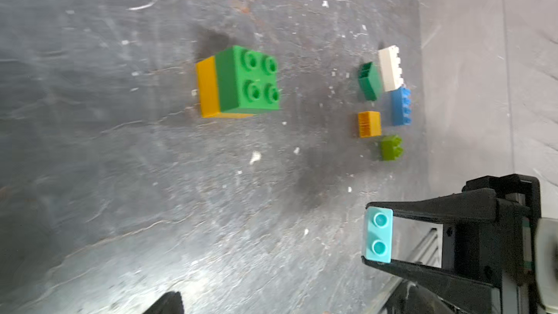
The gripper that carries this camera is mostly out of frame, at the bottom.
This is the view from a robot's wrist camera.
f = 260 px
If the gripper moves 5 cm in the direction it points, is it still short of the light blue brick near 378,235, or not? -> yep
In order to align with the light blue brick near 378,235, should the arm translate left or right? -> right
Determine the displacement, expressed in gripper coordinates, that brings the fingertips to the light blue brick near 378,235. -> 5.4 cm to the right, 3.0 cm down, 6.9 cm forward
